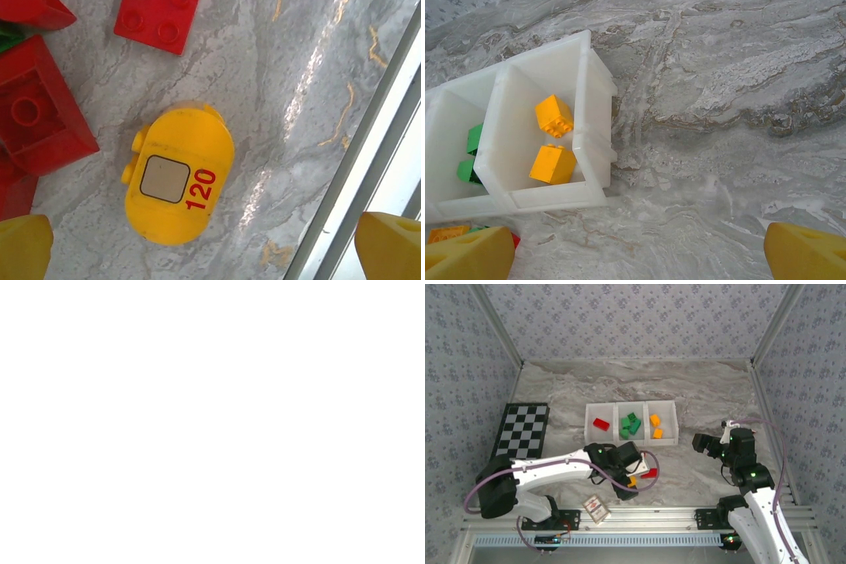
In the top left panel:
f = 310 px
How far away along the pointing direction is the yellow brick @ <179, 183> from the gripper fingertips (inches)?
Around 1.4 inches
